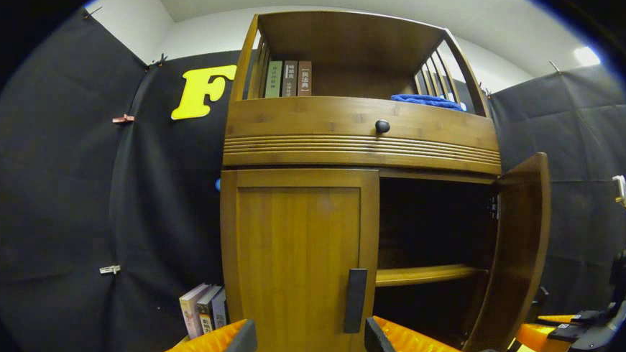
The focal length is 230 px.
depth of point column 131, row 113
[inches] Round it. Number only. 31
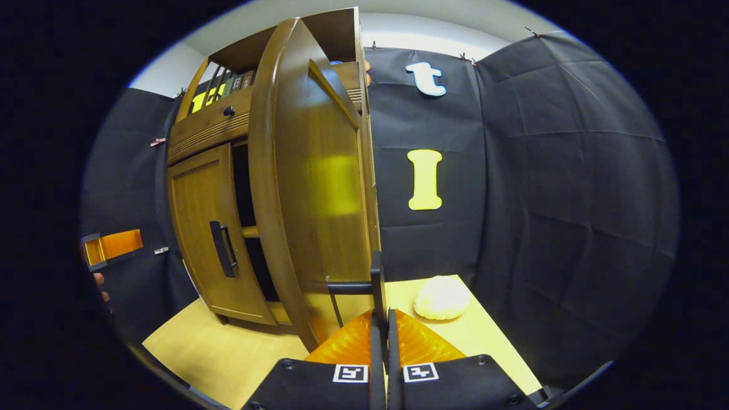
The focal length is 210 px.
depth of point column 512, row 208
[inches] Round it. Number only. 28
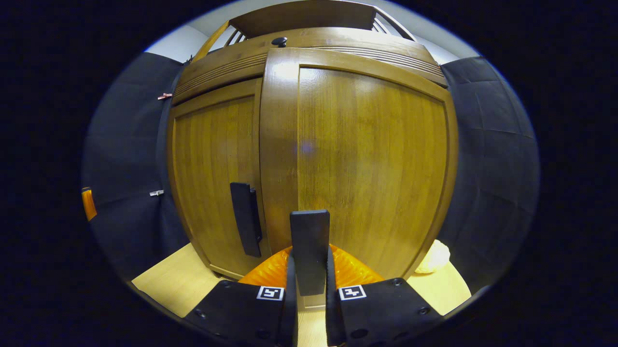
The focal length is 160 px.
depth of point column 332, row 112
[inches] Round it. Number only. 5
